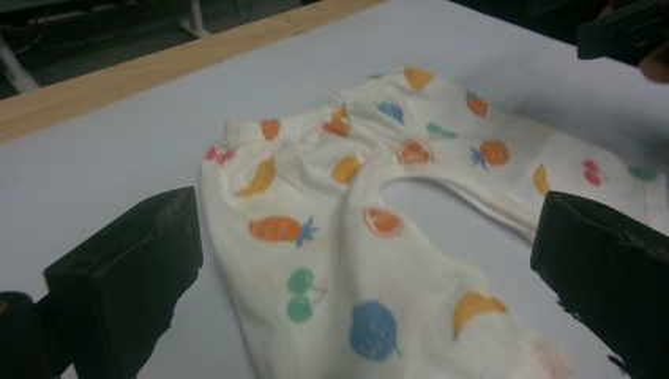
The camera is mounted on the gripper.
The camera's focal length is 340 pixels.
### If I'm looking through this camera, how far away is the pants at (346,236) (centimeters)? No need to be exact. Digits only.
20

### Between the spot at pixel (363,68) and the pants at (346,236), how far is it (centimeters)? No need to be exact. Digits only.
24

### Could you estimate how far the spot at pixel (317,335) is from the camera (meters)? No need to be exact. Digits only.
0.18

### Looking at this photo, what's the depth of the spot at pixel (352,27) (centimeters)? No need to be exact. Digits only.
45

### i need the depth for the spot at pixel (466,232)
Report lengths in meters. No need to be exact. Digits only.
0.24

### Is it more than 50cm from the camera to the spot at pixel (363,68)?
nope

